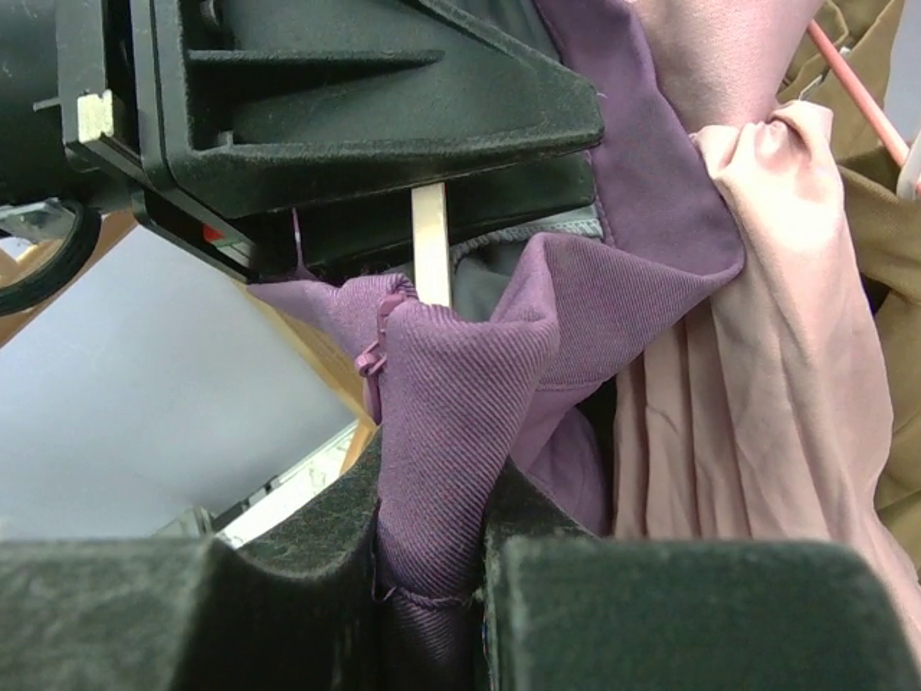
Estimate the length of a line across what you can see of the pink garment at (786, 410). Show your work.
True span ≈ 7.4 cm
Edges: (616, 446), (887, 390)
Span in the image = √((887 − 616)² + (446 − 390)²) = 277 px
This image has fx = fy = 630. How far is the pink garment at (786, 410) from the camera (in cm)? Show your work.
Distance from the camera = focal length × true span / span in the image = 630 × 7.4 / 277 = 16.8 cm
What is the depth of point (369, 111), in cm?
12.2
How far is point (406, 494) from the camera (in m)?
0.088
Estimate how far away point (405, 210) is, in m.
0.153
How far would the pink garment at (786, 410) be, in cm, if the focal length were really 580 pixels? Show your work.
Distance from the camera = focal length × true span / span in the image = 580 × 7.4 / 277 = 15.5 cm
